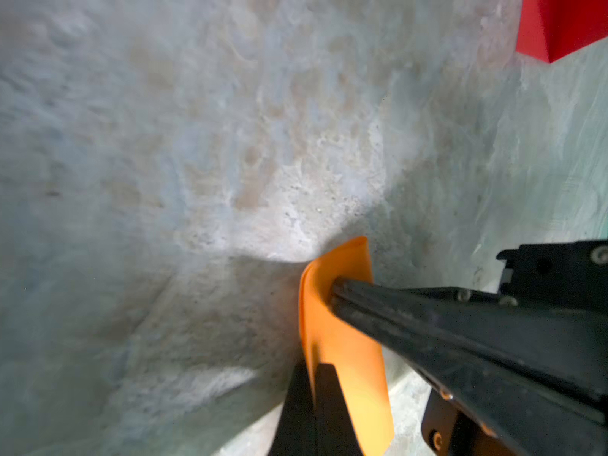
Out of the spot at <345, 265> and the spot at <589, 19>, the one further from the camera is the spot at <589, 19>.
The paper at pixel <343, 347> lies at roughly 10.4 cm from the camera.
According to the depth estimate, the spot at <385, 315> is 8.4 cm from the camera.
